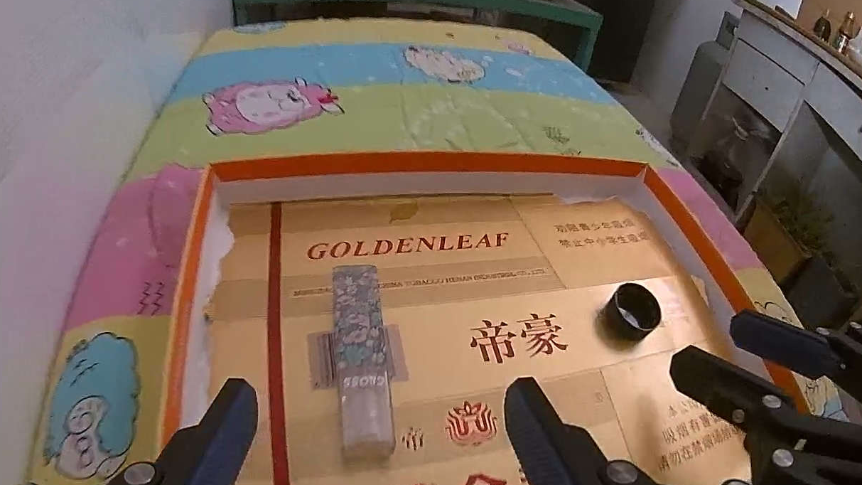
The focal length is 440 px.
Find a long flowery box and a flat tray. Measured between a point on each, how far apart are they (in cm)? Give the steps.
Long flowery box: at (361, 343), depth ≈ 16.9 cm
Flat tray: at (190, 314), depth ≈ 17.5 cm
Offset across the image ≈ 7.5 cm
Depth offset = 17.5 - 16.9 = 0.6 cm
Distance = sqrt(offset across the image^2 + depth offset^2) = sqrt(7.5^2 + 0.6^2) = 7.5 cm
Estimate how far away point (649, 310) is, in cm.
20.2
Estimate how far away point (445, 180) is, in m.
0.26
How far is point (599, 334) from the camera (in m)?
0.20
